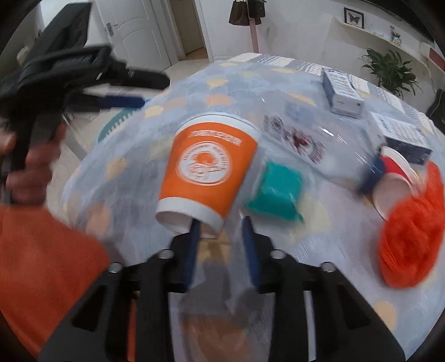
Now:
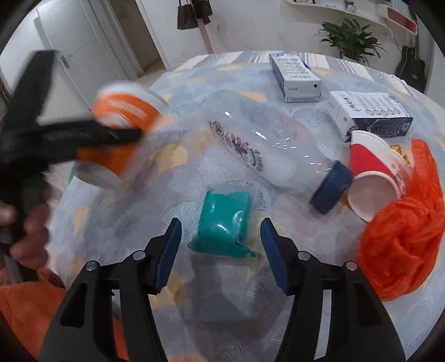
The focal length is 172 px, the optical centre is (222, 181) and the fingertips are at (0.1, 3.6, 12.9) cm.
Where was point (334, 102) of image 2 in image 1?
[372, 120]
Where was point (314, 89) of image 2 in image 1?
[357, 107]
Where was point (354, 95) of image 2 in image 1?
[388, 120]
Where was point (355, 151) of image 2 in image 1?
[383, 161]
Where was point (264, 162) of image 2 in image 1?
[324, 154]
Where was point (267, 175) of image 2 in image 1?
[321, 164]
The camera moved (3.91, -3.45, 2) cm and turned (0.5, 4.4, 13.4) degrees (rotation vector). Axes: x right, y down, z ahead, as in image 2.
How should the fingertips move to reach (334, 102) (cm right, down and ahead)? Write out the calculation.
In image 1: (372, 120)
Lens distortion: too large to triangulate
Depth by eye ≈ 15.4 cm
Right of the camera ≈ 13.1 cm
Down from the camera ≈ -9.3 cm
From the fingertips = (right, down, depth) - fingertips = (13.1, -9.3, 15.4) - (0.1, 3.6, 12.9) = (13.0, -12.9, 2.5) cm
Would closing now pinch that exact spot? no
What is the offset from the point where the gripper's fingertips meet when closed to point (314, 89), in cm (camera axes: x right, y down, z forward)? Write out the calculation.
In image 1: (357, 107)
Lens distortion: too large to triangulate
Depth by eye ≈ 18.4 cm
Right of the camera ≈ 12.4 cm
Down from the camera ≈ -12.5 cm
From the fingertips = (right, down, depth) - fingertips = (12.4, -12.5, 18.4) - (0.1, 3.6, 12.9) = (12.3, -16.1, 5.5) cm
Would closing now pinch that exact spot? no
